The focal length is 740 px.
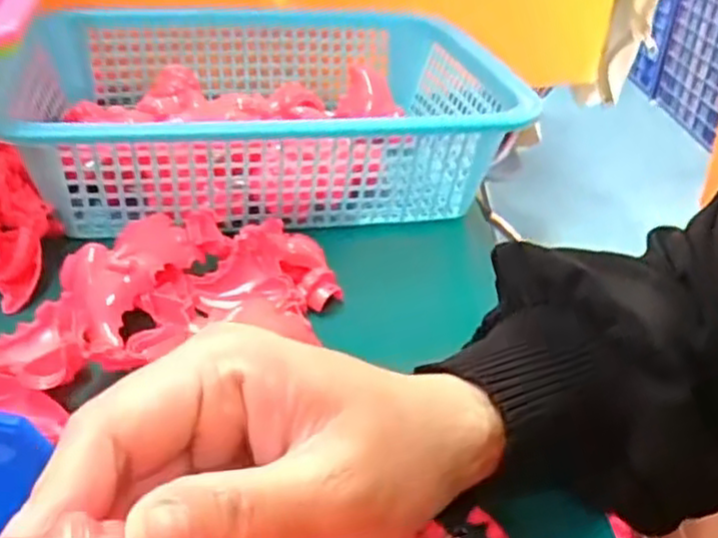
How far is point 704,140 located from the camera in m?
2.386

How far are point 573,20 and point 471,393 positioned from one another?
1.928ft

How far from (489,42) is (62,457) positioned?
0.575m

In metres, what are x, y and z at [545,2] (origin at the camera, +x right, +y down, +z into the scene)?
(0.169, -0.242, 0.673)

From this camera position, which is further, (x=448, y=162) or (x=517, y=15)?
(x=517, y=15)

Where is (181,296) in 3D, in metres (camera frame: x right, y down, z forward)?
(-0.097, 0.015, 0.402)

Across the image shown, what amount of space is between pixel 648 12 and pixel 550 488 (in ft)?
3.532

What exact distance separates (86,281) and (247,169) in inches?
4.53

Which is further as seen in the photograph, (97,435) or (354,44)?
(354,44)

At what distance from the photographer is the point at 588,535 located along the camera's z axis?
0.301 metres

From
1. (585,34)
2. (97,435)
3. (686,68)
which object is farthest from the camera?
(686,68)

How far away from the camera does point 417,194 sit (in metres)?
0.490

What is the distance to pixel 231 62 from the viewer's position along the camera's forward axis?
2.067ft

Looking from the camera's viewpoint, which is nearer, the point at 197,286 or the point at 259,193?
the point at 197,286

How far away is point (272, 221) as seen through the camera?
47.7cm

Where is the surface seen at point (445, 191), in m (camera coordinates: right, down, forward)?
(0.058, -0.052, 0.494)

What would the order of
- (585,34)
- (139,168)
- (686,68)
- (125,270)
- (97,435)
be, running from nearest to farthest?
1. (97,435)
2. (125,270)
3. (139,168)
4. (585,34)
5. (686,68)

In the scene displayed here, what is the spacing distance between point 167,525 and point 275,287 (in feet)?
0.883

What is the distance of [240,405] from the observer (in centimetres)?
19.0

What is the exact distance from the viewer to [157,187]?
44.6 centimetres

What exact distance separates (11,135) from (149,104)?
110 millimetres

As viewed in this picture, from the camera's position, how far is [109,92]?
628 millimetres

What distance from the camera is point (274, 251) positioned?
0.416 meters
